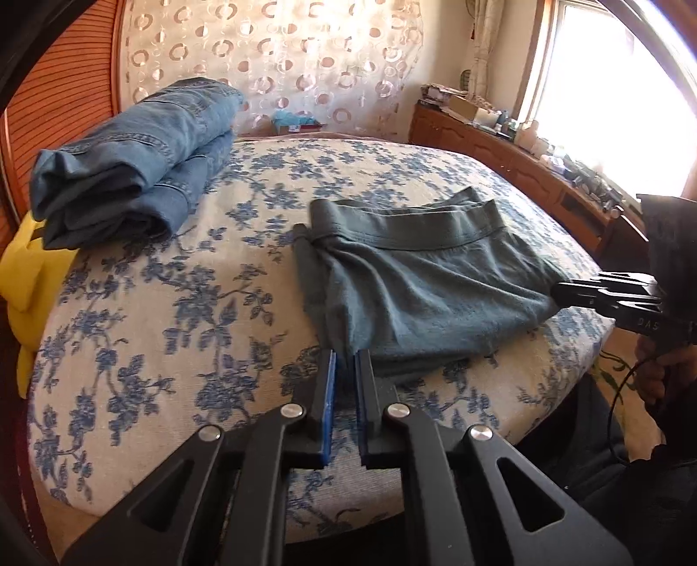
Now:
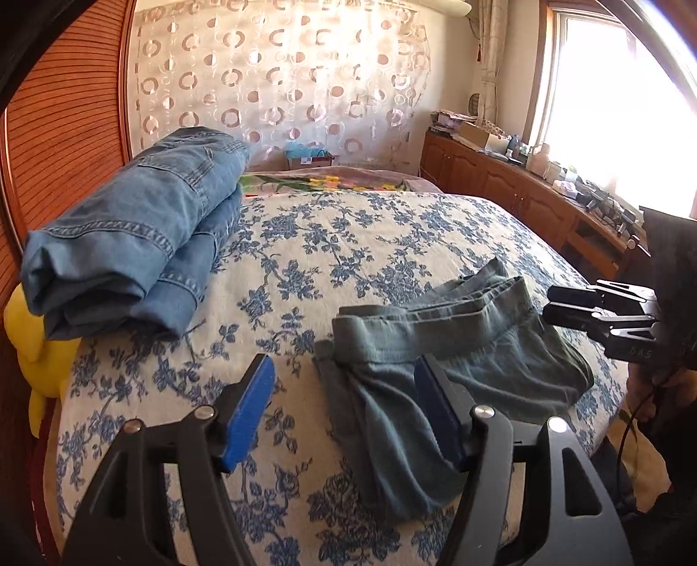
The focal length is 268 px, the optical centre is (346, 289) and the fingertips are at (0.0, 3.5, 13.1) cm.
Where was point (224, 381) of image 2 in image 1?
[208, 267]
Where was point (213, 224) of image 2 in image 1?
[208, 150]
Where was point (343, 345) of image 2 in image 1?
[316, 226]
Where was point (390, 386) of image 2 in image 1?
[357, 257]
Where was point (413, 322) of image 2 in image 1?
[385, 216]
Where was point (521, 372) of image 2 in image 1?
[493, 271]
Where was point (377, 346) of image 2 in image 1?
[349, 227]
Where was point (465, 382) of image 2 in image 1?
[435, 268]
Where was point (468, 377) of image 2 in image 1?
[438, 265]
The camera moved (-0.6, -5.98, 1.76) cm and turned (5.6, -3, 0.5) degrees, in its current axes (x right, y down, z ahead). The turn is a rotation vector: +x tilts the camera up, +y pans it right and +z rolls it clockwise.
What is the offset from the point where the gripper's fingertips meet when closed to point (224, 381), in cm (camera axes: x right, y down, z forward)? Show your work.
Match in image 1: (208, 267)
Lens distortion: too large to triangulate
Depth by eye ≈ 16.2 cm
Right of the camera ≈ -8.4 cm
Down from the camera ≈ 6.3 cm
From the fingertips = (right, down, depth) - fingertips = (-8.4, 6.3, 16.2) - (0.0, 3.5, 13.1) = (-8.4, 2.8, 3.1) cm
Between the fingers? no
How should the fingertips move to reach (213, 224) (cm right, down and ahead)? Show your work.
Match in image 1: (208, 150)
Lens distortion: too large to triangulate
Depth by eye ≈ 23.7 cm
Right of the camera ≈ -13.1 cm
Down from the camera ≈ -6.5 cm
From the fingertips = (right, down, depth) - fingertips = (-13.1, -6.5, 23.7) - (0.0, 3.5, 13.1) = (-13.1, -10.0, 10.6) cm
Between the fingers? no
